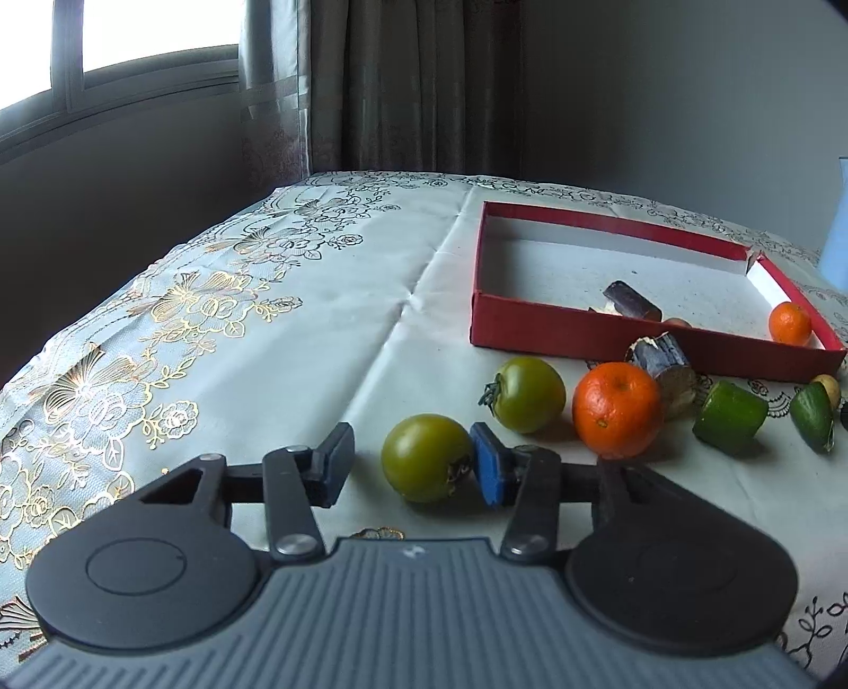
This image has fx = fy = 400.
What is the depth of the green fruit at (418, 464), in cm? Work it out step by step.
Actual span ≈ 3.3 cm
Opposite edges: (398, 492), (453, 420)
Apparent span = √((453 − 398)² + (492 − 420)²) = 91 px
Depth = focal length × actual span / apparent span = 400 × 3.3 / 91 = 14.5 cm
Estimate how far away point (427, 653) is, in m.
0.038
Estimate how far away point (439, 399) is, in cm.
19.5
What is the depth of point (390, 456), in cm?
14.0
